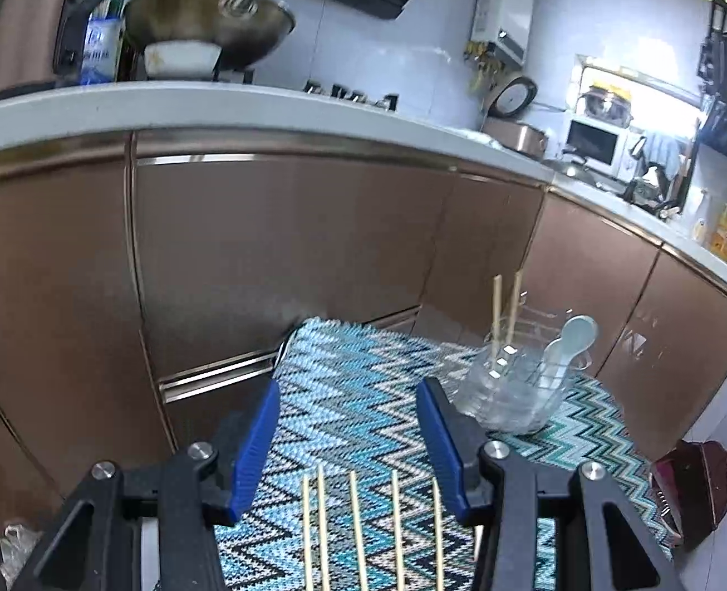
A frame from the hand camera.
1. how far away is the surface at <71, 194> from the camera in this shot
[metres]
That's 0.229 m.
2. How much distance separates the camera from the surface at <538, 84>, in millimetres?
About 1326 mm from the camera.
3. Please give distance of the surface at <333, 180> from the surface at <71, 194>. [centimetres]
Around 32.9 cm.
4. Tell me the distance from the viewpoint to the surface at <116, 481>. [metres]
Estimated at 0.060 m.
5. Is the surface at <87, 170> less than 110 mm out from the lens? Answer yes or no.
No.
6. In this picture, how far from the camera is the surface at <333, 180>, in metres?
0.447 m or so.
